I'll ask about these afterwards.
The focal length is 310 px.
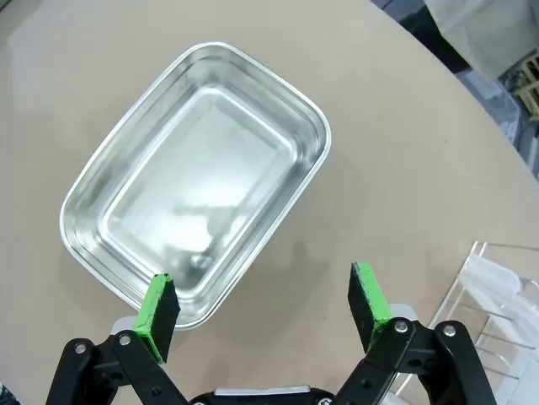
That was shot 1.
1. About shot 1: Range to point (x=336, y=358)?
25.0 centimetres.
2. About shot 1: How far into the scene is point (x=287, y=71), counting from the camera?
Roughly 27.5 centimetres from the viewpoint.
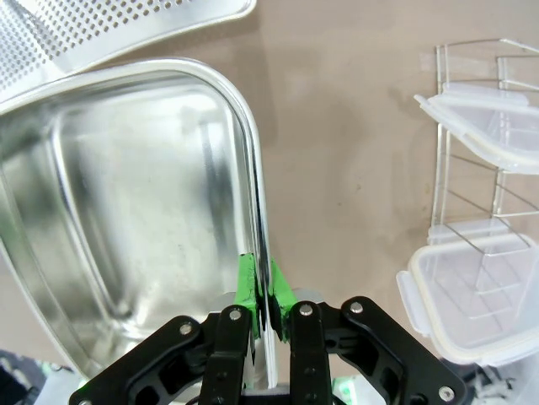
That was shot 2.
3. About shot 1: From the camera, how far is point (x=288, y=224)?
Roughly 25.5 centimetres from the viewpoint.
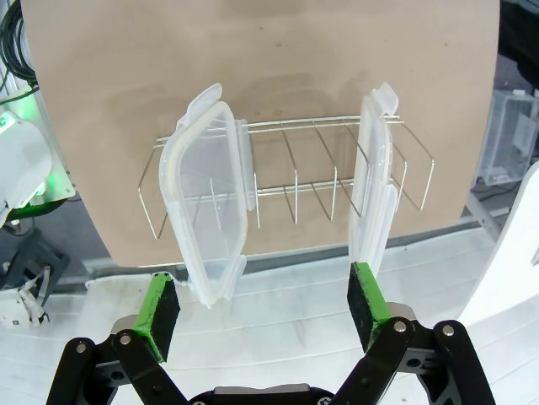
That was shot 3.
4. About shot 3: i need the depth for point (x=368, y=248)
Close to 26.3 centimetres.
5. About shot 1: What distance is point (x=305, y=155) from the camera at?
Its depth is about 26.3 centimetres.
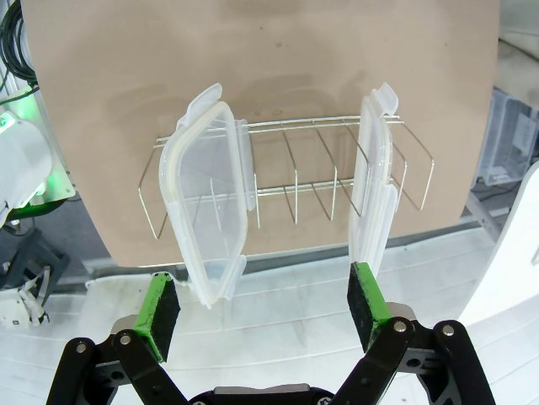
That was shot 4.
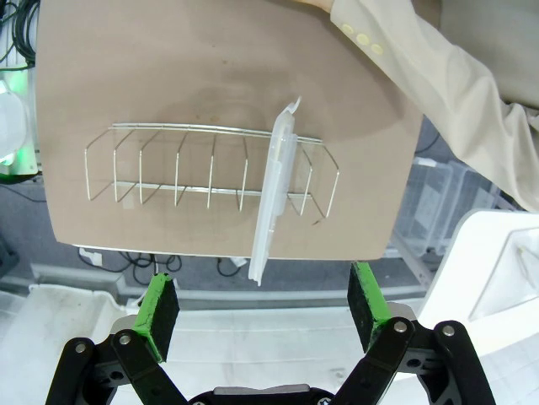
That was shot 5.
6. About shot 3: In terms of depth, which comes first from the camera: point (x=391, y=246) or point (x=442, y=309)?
I'd say point (x=442, y=309).
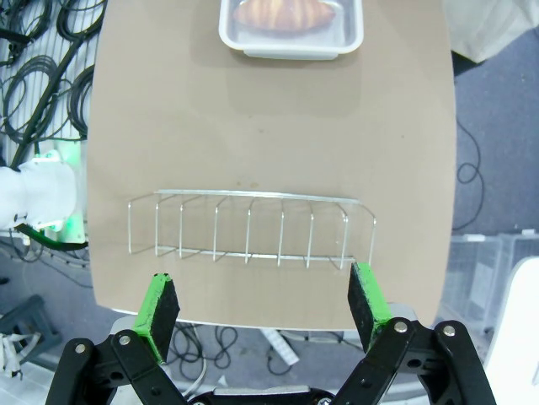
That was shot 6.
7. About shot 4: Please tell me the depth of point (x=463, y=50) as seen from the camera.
Maybe 30.3 centimetres.
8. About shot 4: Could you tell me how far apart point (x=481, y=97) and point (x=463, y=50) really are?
The distance is about 7.9 centimetres.
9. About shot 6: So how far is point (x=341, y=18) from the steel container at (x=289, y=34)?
Roughly 8.4 centimetres in a straight line.
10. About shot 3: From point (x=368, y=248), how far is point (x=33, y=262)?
Close to 200.0 centimetres.
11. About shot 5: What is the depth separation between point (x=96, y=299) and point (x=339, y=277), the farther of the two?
About 33.2 centimetres further away.
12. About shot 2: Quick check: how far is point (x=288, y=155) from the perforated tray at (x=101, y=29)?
roughly 25.1 centimetres
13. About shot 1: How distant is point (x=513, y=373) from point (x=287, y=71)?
Close to 49.8 centimetres.
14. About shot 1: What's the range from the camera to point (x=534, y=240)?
Looks like 33.6 centimetres.
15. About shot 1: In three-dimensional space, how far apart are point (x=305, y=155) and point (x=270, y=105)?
Looks like 5.3 centimetres.
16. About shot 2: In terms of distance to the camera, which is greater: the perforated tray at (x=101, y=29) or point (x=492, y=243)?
Point (x=492, y=243), I'd say.
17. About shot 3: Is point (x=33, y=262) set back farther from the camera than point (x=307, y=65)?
yep
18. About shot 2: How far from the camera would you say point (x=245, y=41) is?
Estimated at 26.4 centimetres.
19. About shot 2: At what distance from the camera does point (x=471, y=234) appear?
Around 31.8 centimetres.
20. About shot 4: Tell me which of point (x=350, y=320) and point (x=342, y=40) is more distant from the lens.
Point (x=350, y=320), it's more distant.
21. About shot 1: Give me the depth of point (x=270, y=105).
Its depth is about 25.4 centimetres.
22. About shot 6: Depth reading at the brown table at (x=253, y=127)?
Maybe 43.6 centimetres.
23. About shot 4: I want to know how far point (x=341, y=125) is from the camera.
36.0 centimetres, roughly.
